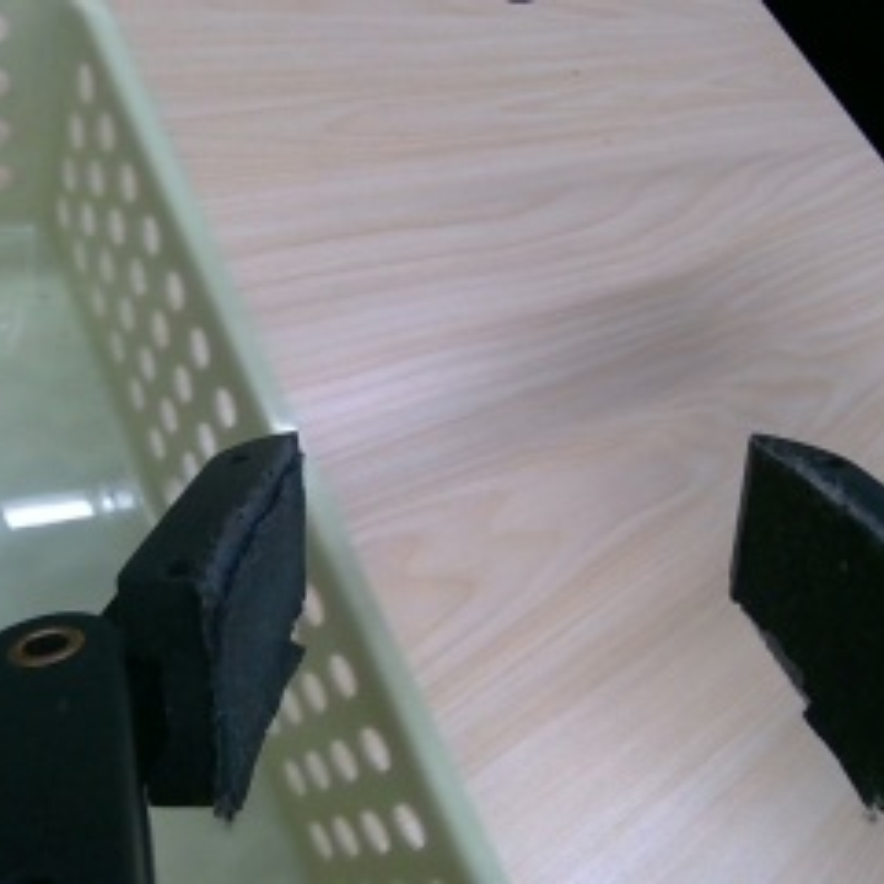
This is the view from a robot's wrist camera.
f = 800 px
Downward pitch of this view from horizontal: 54 degrees
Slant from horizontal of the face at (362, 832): 86 degrees
